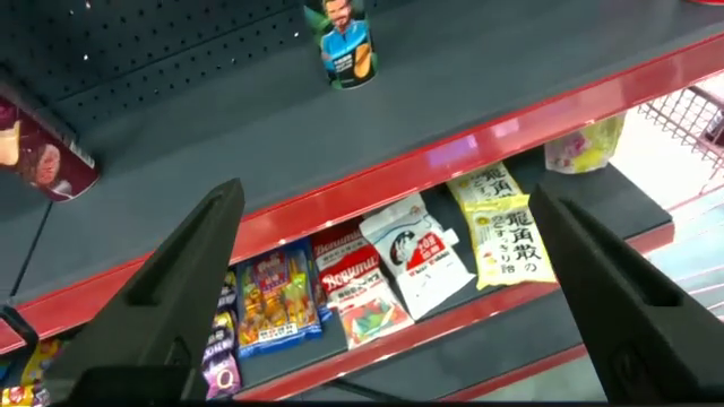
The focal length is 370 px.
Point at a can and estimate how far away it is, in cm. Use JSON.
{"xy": [335, 17], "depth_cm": 36.5}
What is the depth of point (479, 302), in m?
0.658
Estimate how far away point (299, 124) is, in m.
0.408
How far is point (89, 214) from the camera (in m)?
0.408
